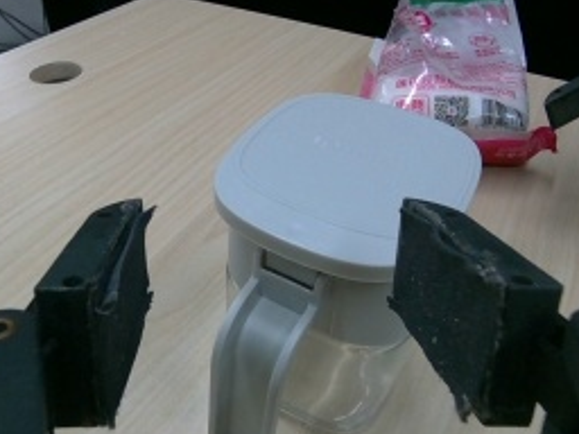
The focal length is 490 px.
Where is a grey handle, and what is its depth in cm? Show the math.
Location: (252, 365)
Edges: (214, 353), (283, 375)
Size in pixels = √((283 - 214)² + (375 - 353)²) = 72 px
True size ≈ 2.1 cm
Distance from the camera = focal length · true size / size in pixels = 490 · 2.1 / 72 = 14.3 cm
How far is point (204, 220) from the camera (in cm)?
31.1
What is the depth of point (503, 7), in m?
0.400
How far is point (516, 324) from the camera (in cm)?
6.9
